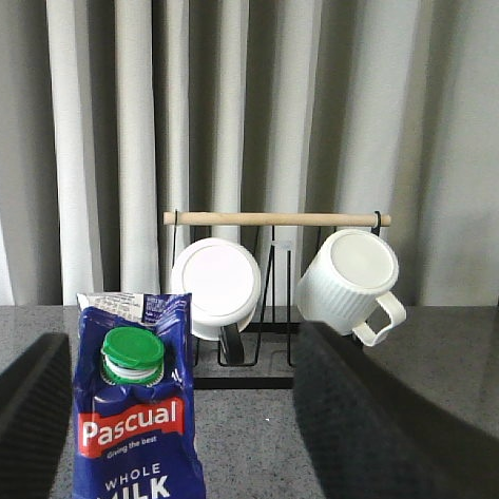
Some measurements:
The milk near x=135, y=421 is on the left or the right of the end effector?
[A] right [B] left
B
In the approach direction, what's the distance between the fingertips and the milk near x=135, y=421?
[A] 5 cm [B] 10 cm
B
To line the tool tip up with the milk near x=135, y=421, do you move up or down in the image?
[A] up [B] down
B
